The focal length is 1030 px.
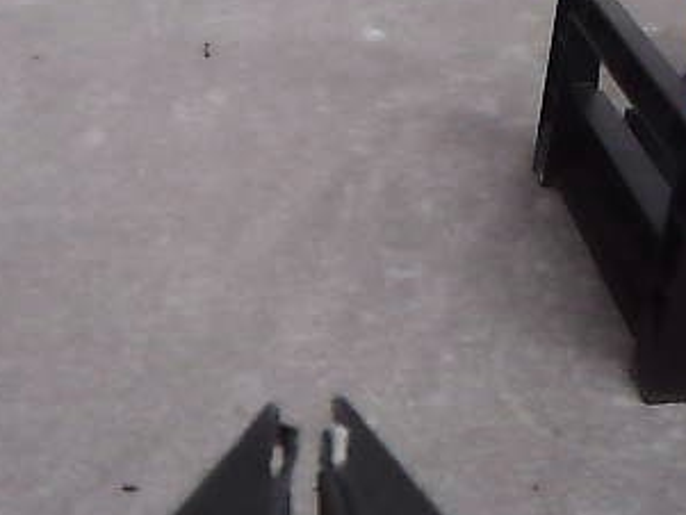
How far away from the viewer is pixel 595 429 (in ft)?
0.92

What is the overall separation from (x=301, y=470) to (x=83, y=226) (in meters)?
0.26

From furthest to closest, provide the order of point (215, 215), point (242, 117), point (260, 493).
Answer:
point (242, 117), point (215, 215), point (260, 493)

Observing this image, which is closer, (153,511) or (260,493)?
(260,493)

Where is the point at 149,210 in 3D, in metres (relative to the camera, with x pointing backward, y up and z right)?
(-0.359, 0.016, -0.068)

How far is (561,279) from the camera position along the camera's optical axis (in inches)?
13.06

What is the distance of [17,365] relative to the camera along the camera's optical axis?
297 millimetres

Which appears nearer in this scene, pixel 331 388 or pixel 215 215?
pixel 331 388

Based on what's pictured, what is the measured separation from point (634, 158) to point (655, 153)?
0.078 ft

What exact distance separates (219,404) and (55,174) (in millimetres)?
135

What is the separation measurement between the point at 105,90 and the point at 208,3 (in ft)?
0.32

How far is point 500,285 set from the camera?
328mm

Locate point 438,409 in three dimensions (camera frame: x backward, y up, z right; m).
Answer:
(-0.285, -0.041, 0.026)

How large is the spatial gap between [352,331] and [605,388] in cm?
7.3

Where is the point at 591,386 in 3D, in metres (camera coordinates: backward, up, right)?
(-0.294, -0.035, 0.069)

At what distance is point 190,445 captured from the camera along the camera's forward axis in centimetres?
27.4

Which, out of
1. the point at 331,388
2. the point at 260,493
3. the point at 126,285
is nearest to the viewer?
the point at 260,493

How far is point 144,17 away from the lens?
48.8cm

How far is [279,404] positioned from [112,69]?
0.708ft

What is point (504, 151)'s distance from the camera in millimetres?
392

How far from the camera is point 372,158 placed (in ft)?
1.27

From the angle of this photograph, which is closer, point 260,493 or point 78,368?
point 260,493

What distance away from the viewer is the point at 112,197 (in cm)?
36.5
